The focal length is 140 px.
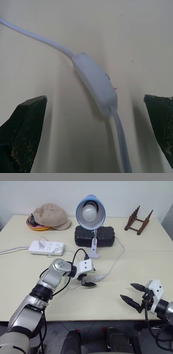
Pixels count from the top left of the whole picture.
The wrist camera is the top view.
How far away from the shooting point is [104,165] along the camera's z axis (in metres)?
0.10

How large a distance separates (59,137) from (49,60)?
0.08m

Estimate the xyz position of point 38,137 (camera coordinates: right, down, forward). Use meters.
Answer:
(-0.029, 0.030, 0.084)

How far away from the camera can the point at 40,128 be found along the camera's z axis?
8.7cm

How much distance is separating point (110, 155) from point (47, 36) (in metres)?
0.14

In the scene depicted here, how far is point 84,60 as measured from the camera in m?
0.12

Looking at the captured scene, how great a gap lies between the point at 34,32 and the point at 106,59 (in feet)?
0.29

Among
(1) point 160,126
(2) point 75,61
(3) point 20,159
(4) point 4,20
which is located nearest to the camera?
(3) point 20,159

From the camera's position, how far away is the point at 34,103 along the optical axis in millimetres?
81

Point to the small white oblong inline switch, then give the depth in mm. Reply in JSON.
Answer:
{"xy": [95, 83], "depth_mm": 106}

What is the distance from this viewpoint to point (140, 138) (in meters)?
0.11

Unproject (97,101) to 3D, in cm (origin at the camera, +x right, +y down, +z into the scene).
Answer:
(0.8, 1.1, 10.5)

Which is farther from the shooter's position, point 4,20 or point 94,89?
point 4,20

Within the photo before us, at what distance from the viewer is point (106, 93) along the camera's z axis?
0.10 meters

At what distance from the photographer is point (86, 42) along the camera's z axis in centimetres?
15.2

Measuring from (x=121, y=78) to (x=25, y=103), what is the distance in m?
0.09

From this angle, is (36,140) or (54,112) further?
(54,112)

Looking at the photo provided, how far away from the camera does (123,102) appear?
4.76 inches
